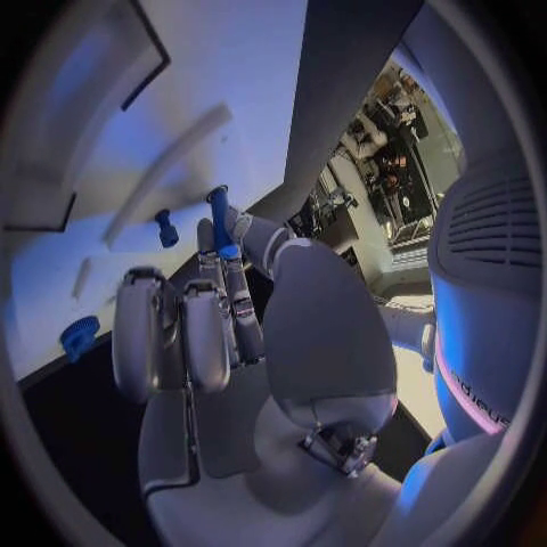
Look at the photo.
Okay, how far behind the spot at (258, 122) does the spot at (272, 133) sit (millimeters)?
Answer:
21 mm
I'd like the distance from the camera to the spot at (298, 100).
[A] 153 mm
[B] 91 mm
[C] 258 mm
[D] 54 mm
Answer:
[B] 91 mm
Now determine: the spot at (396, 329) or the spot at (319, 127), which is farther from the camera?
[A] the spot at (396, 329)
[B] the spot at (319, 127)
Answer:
[A] the spot at (396, 329)
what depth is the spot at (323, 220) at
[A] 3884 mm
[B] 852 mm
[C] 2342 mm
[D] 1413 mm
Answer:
[D] 1413 mm
